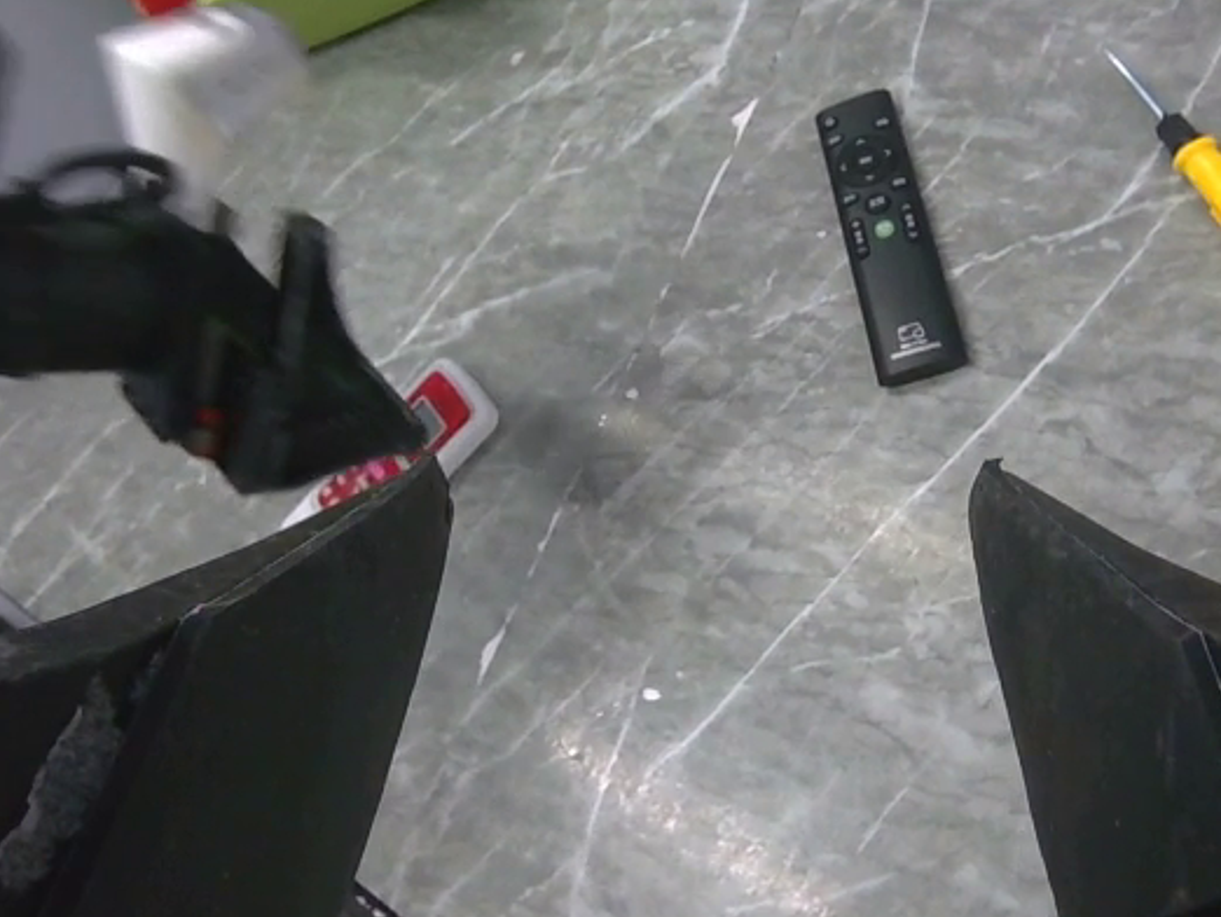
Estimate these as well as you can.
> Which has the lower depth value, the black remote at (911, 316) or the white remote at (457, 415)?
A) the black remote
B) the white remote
A
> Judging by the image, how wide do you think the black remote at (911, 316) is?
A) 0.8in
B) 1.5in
B
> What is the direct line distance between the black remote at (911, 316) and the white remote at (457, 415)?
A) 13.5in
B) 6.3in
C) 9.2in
C
